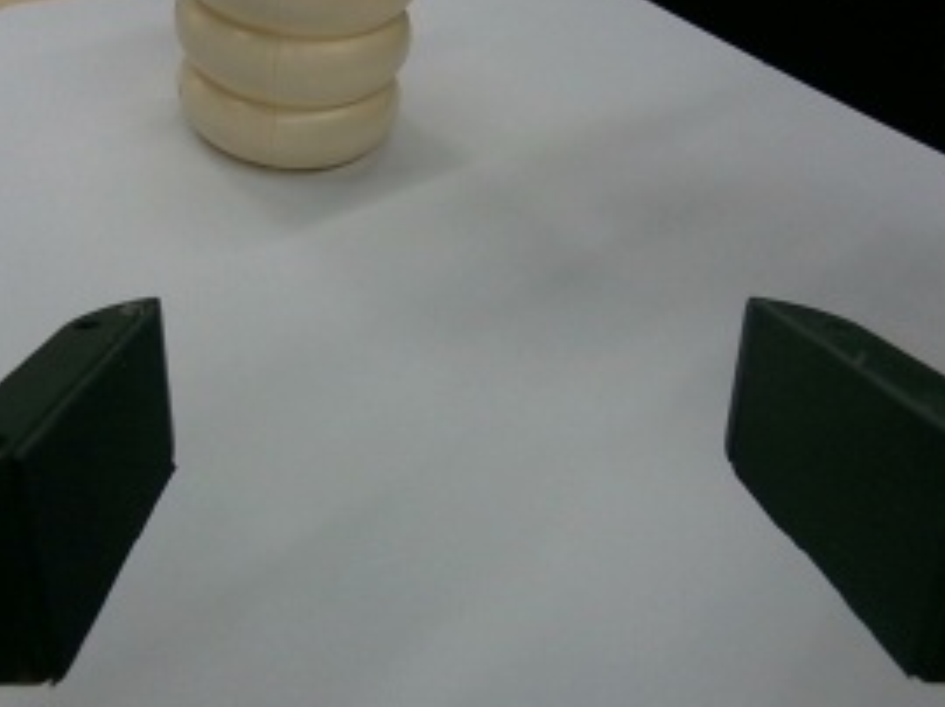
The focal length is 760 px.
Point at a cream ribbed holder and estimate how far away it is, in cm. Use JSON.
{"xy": [292, 12], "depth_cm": 28.6}
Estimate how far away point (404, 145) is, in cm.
37.6
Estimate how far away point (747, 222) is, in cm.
37.0
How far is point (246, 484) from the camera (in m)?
0.231
